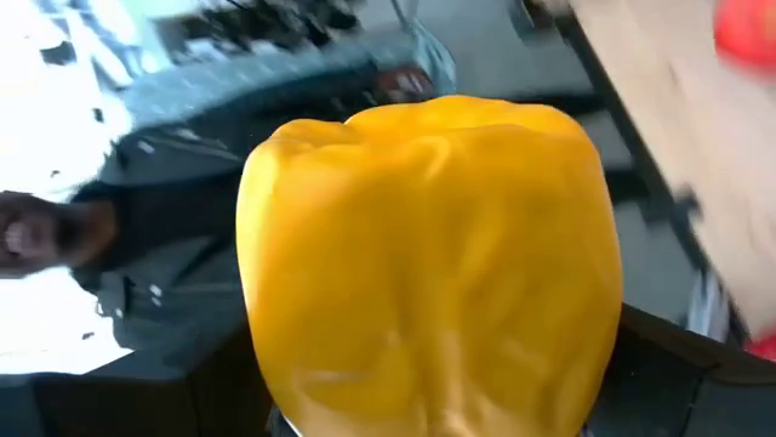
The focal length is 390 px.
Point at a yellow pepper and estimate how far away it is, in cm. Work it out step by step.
Position in the image: (429, 254)
Endpoints: (240, 266), (620, 266)
Size in pixels = 620 − 240 = 380 px
Physical size ≈ 6.7 cm
Distance = focal length × physical size / size in pixels = 390 × 6.7 / 380 = 6.9 cm
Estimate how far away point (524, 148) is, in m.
0.066
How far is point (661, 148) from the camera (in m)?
0.372
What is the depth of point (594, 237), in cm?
6.7
